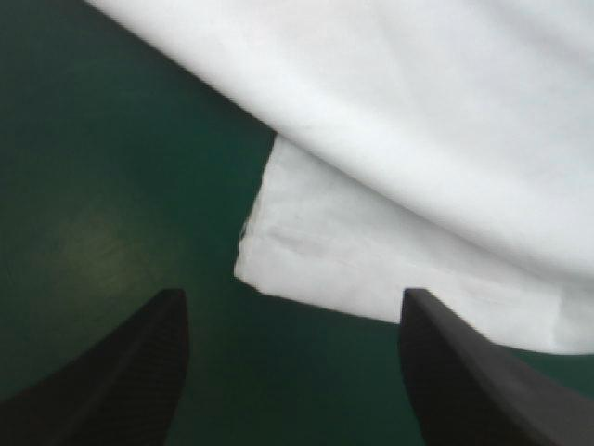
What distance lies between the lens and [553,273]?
0.165m

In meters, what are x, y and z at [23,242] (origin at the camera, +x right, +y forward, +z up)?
(-0.089, 0.154, -0.014)

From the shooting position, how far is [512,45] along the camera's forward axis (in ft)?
0.495

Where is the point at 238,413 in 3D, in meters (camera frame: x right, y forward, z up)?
(-0.021, 0.176, -0.081)

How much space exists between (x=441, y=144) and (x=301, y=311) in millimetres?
78

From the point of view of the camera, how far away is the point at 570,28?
0.153m

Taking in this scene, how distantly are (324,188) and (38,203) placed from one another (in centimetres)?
9.4

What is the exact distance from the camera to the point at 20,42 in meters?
0.139

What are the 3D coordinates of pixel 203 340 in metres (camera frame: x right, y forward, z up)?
(-0.033, 0.169, -0.051)

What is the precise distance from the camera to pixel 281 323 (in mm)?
171

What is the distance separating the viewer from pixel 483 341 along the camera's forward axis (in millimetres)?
90

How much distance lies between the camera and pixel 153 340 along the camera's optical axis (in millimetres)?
93

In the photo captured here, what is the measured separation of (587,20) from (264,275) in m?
0.138

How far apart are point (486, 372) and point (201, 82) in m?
0.114

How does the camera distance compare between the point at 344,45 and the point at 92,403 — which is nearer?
the point at 92,403

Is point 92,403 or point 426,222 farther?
point 426,222

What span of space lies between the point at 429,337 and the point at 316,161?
0.076 m

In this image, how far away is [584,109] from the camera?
0.521ft

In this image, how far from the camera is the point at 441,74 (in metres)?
0.149

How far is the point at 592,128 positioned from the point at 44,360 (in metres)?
0.207

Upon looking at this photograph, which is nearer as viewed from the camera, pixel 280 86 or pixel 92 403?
pixel 92 403
